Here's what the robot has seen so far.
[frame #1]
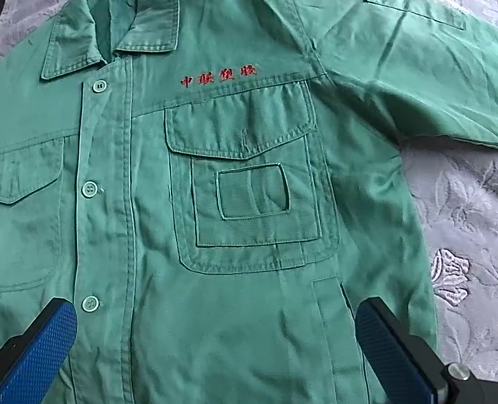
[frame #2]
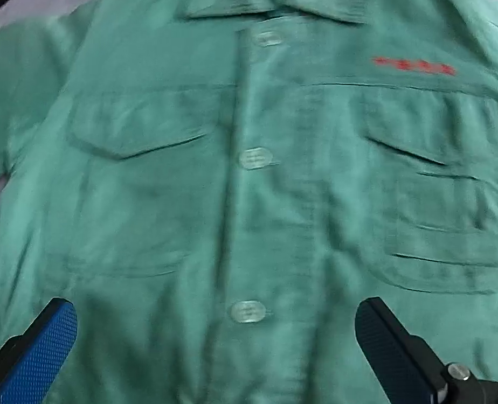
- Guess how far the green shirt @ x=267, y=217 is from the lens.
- Around 8.4 inches
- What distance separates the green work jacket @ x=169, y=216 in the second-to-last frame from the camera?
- Around 10.5 inches
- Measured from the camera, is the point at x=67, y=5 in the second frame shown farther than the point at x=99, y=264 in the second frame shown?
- Yes
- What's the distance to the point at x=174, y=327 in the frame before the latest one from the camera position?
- Around 8.9 inches
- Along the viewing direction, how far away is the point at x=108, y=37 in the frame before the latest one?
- Around 12.0 inches
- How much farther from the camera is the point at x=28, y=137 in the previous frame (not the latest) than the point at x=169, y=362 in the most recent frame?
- 4.7 inches
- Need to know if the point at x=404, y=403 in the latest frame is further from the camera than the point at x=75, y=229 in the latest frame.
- No
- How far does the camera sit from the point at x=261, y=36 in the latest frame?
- Around 10.1 inches
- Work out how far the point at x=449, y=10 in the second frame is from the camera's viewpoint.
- Around 9.0 inches
